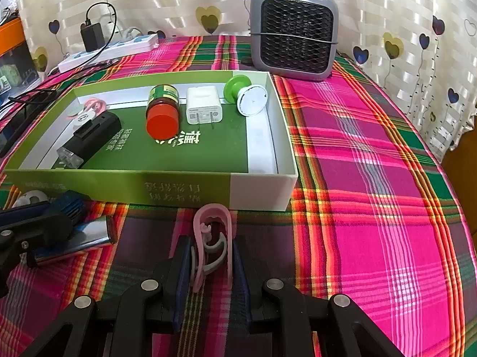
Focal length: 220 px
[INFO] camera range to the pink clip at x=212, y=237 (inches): 5
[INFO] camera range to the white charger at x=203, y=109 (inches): 7
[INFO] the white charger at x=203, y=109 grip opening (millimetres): 30
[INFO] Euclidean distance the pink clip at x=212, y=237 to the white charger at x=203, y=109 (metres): 0.12
